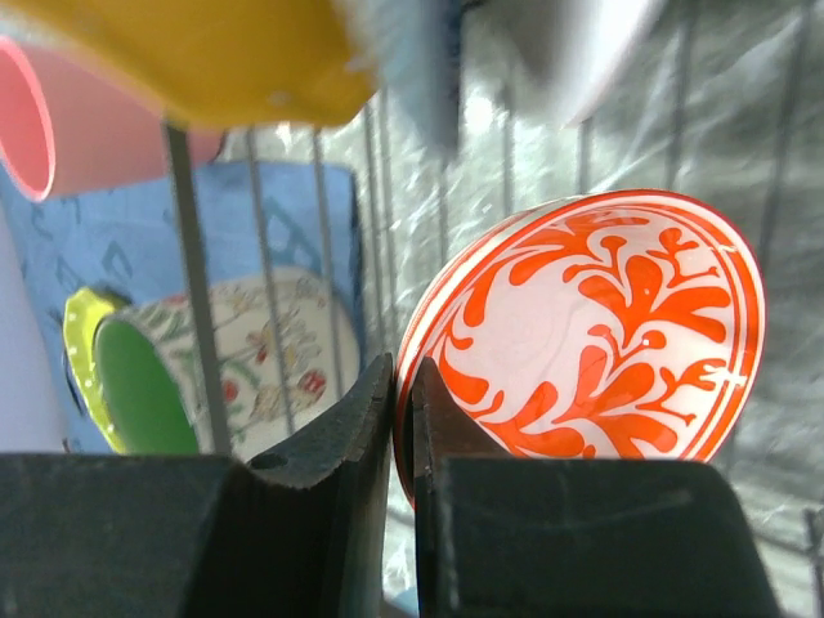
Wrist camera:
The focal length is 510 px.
In image terms, the vertical direction the pink cup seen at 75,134 must move to reach the red-patterned bowl seen at 596,331 is down.
In this photo, the way the red-patterned bowl seen at 596,331 must go, left or right, to reach the pink cup is left.
the pink cup is the destination; in depth from the camera, the red-patterned bowl seen at 596,331 goes farther
